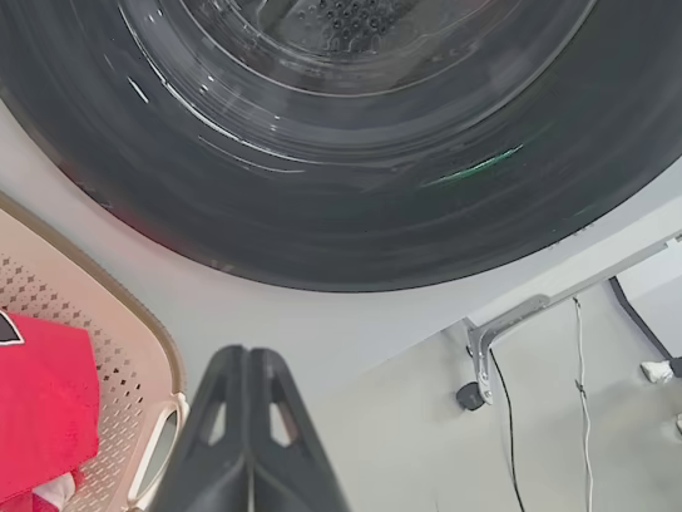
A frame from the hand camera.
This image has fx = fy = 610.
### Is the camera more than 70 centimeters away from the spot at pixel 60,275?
No.

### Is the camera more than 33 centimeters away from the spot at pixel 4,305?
Yes.

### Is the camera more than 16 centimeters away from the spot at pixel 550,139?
Yes.

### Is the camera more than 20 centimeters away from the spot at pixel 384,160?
Yes.

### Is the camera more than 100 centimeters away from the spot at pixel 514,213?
No.

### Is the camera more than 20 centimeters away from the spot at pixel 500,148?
Yes.

